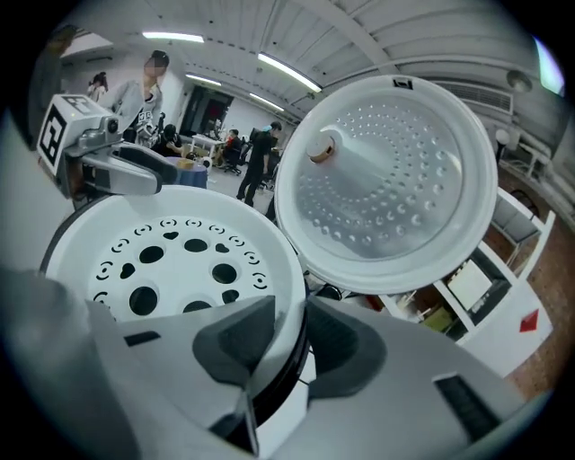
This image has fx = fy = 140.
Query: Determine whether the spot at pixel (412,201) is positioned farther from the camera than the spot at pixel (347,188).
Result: No.
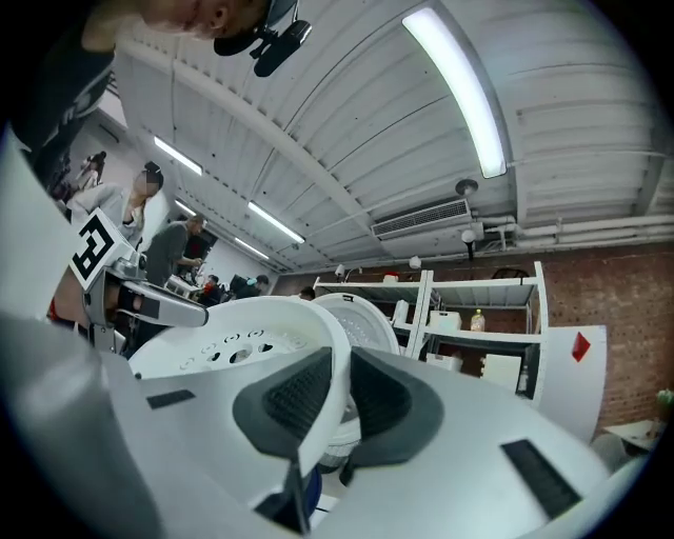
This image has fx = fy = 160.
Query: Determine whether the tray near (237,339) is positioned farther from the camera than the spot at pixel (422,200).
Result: No.
